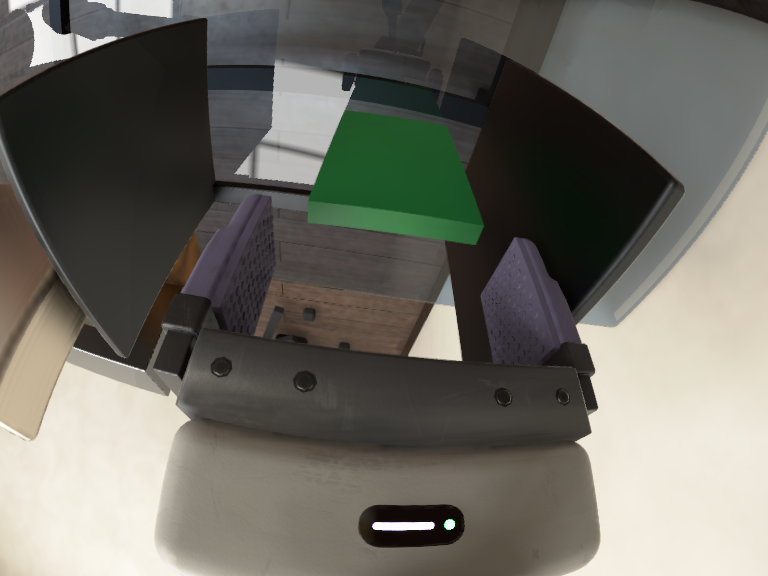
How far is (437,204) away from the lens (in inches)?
5.81

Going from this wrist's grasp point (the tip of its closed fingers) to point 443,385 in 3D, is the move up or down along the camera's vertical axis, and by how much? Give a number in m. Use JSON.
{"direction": "down", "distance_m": 0.036}

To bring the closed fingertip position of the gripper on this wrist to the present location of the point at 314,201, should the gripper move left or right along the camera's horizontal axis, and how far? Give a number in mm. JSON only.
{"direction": "left", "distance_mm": 33}

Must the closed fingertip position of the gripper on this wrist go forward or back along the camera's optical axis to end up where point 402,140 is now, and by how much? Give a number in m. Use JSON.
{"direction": "forward", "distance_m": 0.063}

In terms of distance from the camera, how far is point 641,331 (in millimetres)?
384

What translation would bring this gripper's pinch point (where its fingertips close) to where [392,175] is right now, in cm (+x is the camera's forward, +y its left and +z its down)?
(2.9, -0.2, -4.2)

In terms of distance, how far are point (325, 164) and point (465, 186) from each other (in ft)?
0.25

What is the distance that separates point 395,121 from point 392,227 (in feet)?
0.39

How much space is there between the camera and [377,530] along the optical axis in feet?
0.14

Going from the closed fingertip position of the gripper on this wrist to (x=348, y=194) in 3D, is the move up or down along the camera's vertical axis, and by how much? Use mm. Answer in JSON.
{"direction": "up", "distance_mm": 27}

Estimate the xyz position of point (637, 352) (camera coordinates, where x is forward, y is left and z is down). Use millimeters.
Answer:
(384, -389, 99)

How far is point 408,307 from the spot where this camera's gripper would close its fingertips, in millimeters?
1580

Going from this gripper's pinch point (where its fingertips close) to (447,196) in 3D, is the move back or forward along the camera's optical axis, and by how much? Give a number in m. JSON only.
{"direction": "forward", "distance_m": 0.024}

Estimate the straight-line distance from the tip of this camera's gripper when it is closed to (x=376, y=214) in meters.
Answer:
0.02

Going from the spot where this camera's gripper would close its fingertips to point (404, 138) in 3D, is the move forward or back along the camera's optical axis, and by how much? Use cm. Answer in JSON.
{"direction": "forward", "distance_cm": 6.6}

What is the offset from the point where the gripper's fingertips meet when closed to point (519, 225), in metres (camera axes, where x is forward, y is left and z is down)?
(0.028, -0.069, -0.018)

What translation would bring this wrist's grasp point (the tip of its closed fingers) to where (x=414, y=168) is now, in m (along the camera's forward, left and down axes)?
(0.038, -0.014, -0.050)

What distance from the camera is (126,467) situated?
1793 millimetres

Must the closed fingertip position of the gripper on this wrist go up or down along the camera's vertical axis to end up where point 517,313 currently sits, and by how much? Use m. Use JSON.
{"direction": "down", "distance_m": 0.025}
